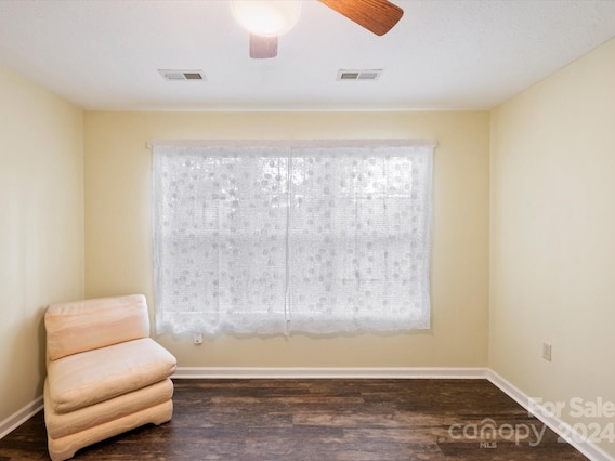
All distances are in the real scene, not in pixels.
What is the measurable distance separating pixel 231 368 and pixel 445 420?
181 centimetres

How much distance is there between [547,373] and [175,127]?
141 inches

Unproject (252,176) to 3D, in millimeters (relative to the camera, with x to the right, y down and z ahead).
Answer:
(-503, -489, 2789)

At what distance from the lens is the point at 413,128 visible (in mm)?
2883

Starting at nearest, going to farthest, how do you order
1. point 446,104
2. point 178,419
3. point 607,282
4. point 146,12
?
point 146,12, point 607,282, point 178,419, point 446,104

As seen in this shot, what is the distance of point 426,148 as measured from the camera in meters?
2.86

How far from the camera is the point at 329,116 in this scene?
2.86 meters

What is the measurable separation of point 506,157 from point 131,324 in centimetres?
344

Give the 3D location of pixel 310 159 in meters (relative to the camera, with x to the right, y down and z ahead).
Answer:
(0.02, -0.64, 2.80)

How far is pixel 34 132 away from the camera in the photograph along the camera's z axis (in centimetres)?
226

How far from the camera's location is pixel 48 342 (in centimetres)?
215

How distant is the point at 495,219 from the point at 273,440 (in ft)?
8.44

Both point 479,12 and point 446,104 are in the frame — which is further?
point 446,104

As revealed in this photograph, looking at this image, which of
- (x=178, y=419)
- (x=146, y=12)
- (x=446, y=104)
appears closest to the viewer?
(x=146, y=12)

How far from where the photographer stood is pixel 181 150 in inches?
109

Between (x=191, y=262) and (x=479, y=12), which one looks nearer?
(x=479, y=12)

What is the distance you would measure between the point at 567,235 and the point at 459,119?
52.8 inches

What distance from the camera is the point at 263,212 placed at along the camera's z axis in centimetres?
281

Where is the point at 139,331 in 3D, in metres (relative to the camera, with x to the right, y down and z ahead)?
(-1.40, 0.84, 2.50)

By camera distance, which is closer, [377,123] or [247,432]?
[247,432]

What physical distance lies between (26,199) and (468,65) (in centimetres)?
328

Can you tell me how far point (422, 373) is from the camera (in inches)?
115

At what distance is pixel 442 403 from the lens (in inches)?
99.0
